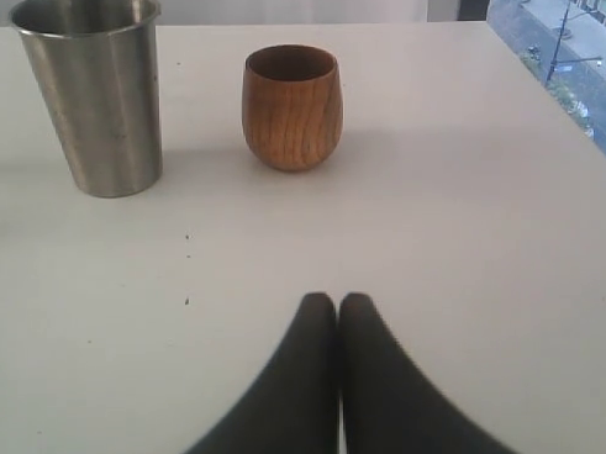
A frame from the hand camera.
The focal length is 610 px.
(1) Guess how far the tumbler at (95, 90) is from the lens. [cm] Answer in JSON.
Solution: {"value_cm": 38.2}
(2) Of the spot at pixel (268, 406) and the spot at pixel (154, 450), which one is farther from the camera? Answer in JSON.
Solution: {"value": "spot at pixel (154, 450)"}
(3) what is distance of the spot at pixel (462, 383) to the camera
[cm] Answer in JSON.
Solution: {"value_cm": 32.7}
(4) Which is nearer in depth, the spot at pixel (36, 72) or the spot at pixel (46, 185)? Answer in JSON.
Solution: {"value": "spot at pixel (36, 72)"}
